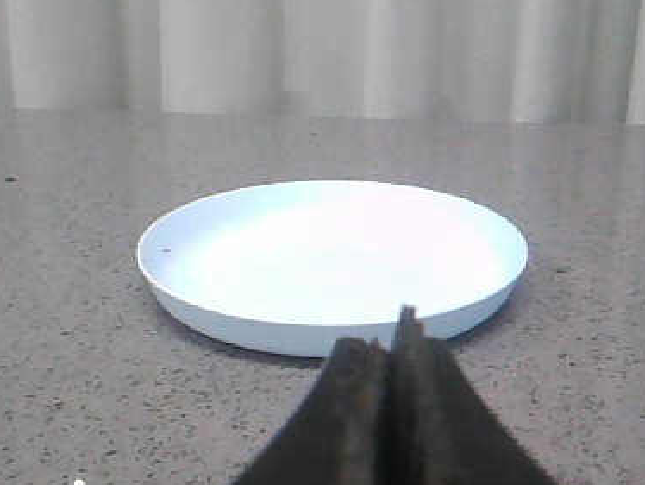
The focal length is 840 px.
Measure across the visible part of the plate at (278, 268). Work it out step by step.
Physical size ≈ 17.3 cm
Edge pixels: (140, 268), (523, 268)
Apparent size = 523 − 140 = 383 px
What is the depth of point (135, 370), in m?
0.326
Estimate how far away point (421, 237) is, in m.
0.460
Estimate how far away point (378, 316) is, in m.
0.373
